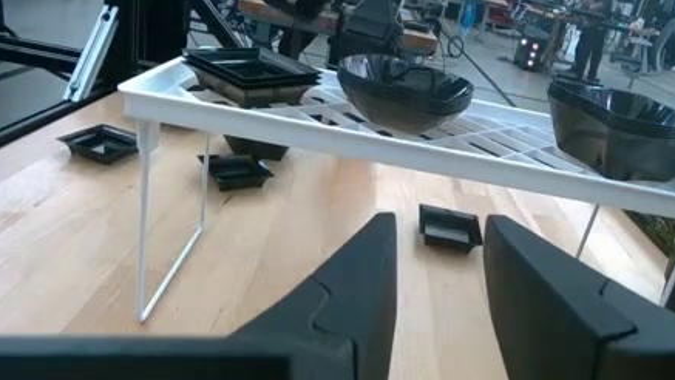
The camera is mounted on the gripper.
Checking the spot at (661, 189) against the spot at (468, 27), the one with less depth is the spot at (661, 189).
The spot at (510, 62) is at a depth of 3.97m.
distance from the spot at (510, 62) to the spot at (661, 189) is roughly 4.05m
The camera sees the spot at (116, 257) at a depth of 0.38m.
